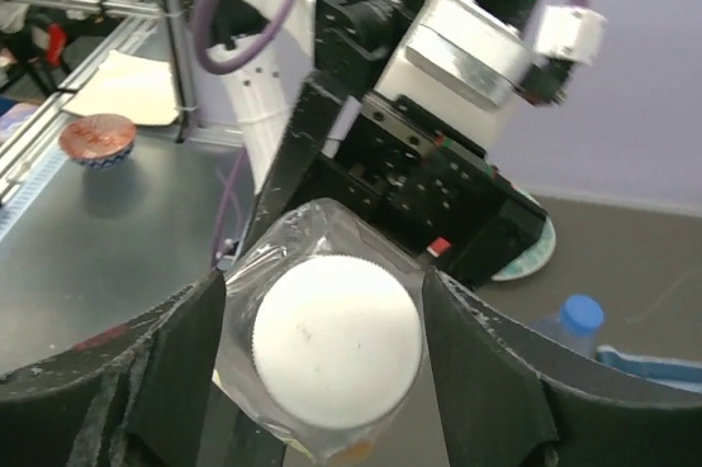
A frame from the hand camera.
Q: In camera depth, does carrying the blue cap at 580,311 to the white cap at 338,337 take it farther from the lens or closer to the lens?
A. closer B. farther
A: A
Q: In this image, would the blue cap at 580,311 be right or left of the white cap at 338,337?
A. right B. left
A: A
